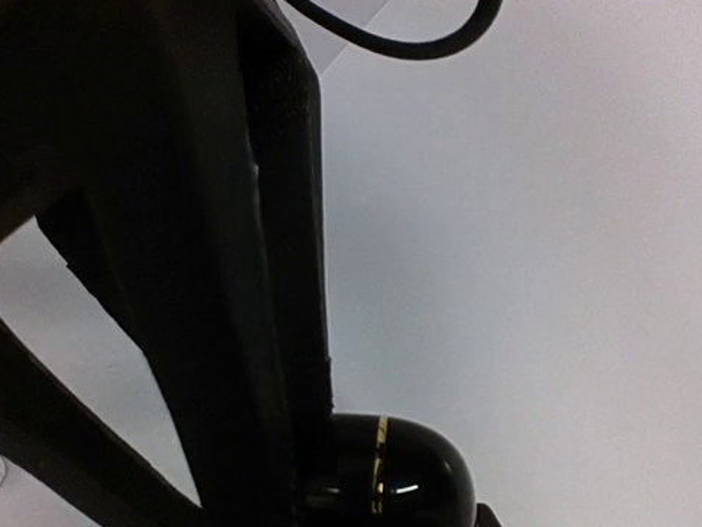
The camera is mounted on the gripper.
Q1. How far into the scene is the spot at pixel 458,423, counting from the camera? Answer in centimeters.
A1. Approx. 60.0 centimeters

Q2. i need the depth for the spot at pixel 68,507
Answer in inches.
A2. Approx. 13.9 inches

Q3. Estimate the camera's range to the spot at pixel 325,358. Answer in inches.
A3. Approx. 3.7 inches

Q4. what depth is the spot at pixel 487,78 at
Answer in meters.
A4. Approx. 0.569 meters

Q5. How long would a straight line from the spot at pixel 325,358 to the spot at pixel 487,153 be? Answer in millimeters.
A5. Approx. 530 millimeters

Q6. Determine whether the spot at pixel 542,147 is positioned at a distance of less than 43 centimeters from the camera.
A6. No

